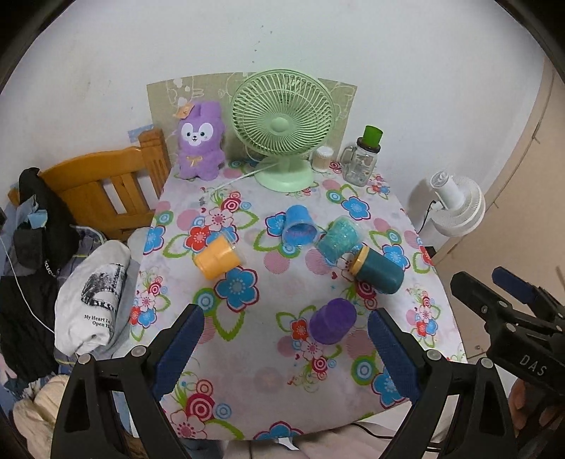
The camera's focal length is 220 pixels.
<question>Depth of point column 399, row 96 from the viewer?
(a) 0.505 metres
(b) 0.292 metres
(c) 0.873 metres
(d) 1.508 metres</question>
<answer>(a) 0.505 metres</answer>
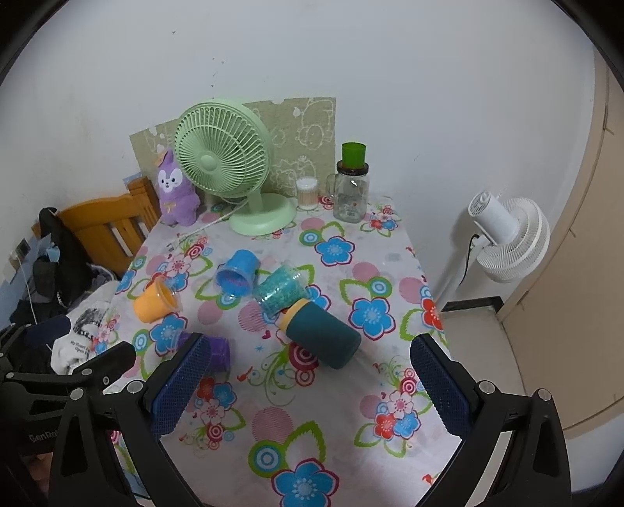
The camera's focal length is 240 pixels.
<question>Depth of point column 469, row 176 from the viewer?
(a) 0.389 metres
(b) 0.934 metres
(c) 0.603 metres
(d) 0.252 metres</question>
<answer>(c) 0.603 metres</answer>
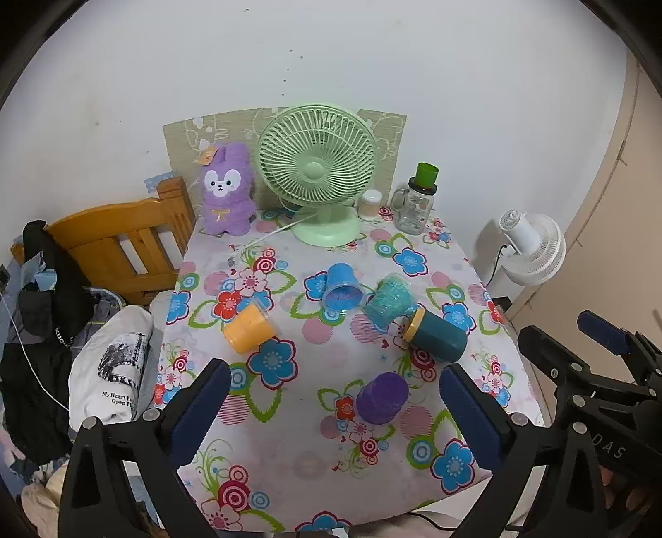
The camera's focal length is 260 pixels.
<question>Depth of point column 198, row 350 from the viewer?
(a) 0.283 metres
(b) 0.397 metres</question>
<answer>(b) 0.397 metres</answer>
